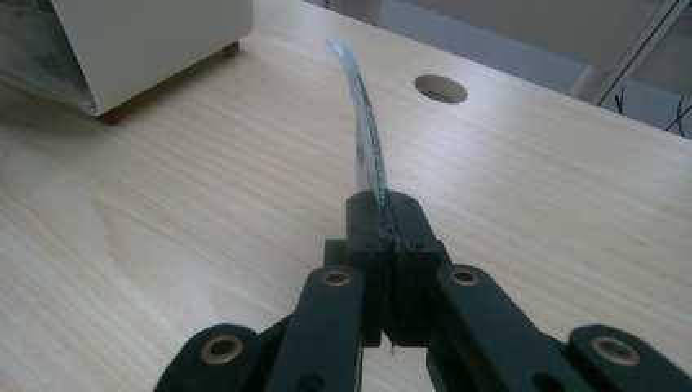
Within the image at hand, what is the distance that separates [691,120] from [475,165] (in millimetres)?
2058

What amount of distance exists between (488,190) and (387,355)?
0.133 metres

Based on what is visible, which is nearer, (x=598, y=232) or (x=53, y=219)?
(x=53, y=219)

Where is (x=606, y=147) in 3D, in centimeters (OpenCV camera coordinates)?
(21.5, -3.9, 29.0)

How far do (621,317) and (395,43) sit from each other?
30.9cm

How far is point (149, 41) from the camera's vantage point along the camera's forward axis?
0.706 feet

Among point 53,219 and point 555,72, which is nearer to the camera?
point 53,219

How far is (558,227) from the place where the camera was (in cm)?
21.9

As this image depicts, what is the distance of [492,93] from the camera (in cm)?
32.6

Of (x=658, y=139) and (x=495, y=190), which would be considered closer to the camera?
(x=495, y=190)

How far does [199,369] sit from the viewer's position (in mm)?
51

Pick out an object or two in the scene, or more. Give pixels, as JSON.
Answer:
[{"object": "packet", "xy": [368, 129]}]

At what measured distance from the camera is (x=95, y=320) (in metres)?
0.146

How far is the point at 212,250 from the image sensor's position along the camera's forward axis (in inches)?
6.92

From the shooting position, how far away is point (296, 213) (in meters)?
0.199

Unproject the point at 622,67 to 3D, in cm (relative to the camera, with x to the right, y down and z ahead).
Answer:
(95.0, -43.8, 120.6)

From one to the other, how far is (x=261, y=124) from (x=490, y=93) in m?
0.212

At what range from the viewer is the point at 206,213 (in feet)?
0.625
